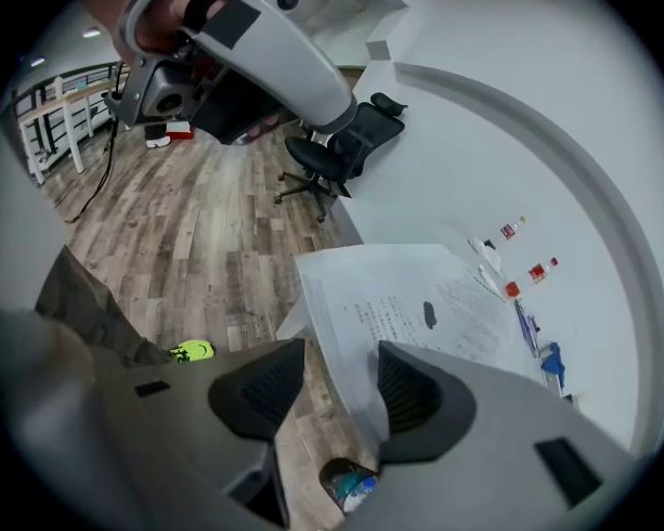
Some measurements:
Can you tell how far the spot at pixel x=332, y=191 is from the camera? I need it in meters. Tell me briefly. Approximately 1.47 m.
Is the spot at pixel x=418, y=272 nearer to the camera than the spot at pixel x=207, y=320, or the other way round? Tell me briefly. The spot at pixel x=418, y=272 is the nearer one.
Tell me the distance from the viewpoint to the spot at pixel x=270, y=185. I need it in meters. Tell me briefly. Roughly 1.41 m.
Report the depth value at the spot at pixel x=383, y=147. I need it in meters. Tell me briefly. Close to 1.33 m.
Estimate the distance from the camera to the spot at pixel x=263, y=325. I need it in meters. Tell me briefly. Estimated at 0.78 m.
